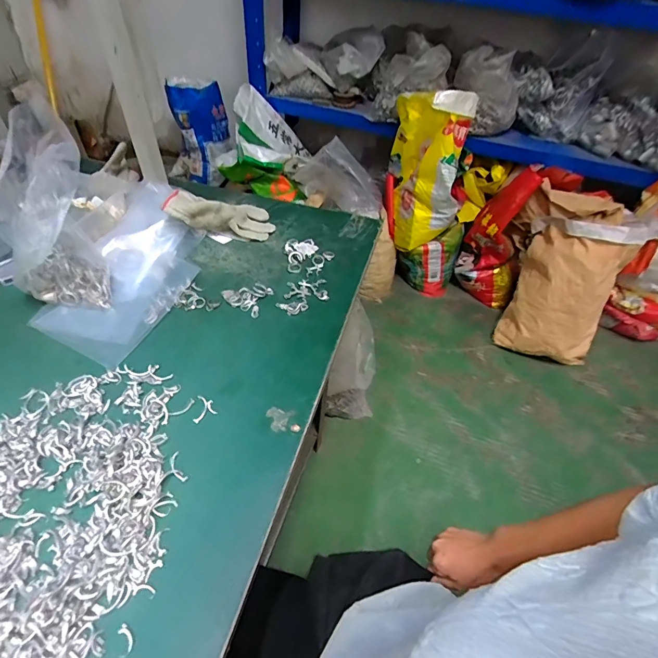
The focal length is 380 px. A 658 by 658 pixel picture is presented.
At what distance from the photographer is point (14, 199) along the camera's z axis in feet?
1.46

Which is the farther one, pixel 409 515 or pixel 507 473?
pixel 507 473

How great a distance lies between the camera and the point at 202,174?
6.983ft

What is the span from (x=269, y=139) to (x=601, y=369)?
167.3cm

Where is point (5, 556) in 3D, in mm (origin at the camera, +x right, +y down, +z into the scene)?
(-302, 212, 355)

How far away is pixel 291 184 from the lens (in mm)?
1683

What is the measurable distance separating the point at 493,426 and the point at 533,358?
38.7cm

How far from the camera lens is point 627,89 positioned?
1.46 m

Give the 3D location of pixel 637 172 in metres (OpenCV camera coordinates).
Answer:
(1.122, -0.568, 1.382)

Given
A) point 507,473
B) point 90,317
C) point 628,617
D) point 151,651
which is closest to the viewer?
point 628,617

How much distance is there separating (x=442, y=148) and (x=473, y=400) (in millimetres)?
933

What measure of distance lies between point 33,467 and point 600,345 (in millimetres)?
1851

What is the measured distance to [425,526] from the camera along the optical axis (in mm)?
1040

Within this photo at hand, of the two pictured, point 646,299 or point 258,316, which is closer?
point 258,316

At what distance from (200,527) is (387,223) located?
1447 mm

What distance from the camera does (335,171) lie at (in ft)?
5.23

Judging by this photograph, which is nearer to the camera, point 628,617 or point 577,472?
point 628,617

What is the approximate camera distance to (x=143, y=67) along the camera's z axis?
633mm

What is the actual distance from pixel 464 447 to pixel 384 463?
0.28 metres

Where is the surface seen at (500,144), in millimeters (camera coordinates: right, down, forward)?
(688, -740, 1532)

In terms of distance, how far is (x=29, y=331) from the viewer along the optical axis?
0.53 meters

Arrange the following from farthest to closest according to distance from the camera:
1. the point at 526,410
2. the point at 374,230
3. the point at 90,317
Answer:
the point at 526,410 > the point at 374,230 > the point at 90,317

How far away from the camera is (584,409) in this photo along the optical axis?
137.4 cm
